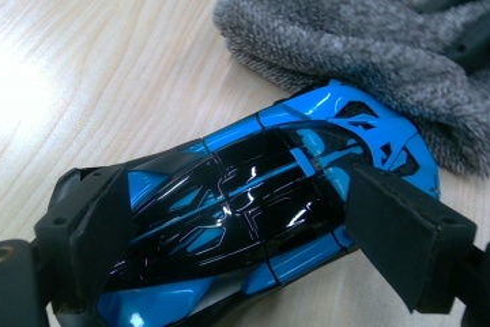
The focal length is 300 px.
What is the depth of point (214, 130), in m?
0.15
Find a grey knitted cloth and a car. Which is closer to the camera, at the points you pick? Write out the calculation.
Grey knitted cloth: pixel (365, 42), depth: about 12.5 cm
Car: pixel (238, 195), depth: about 9.4 cm
Comparison: 9.4 < 12.5
Closer to the camera: car
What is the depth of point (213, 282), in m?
0.09
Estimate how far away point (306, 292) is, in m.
0.12
